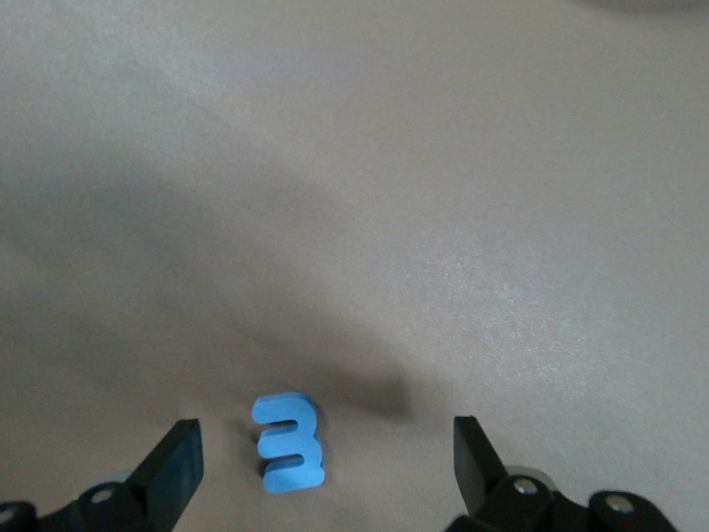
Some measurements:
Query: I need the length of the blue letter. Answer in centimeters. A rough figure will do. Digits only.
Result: 4
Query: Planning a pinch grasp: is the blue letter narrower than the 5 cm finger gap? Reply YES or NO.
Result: YES
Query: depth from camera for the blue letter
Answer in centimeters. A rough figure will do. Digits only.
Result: 16
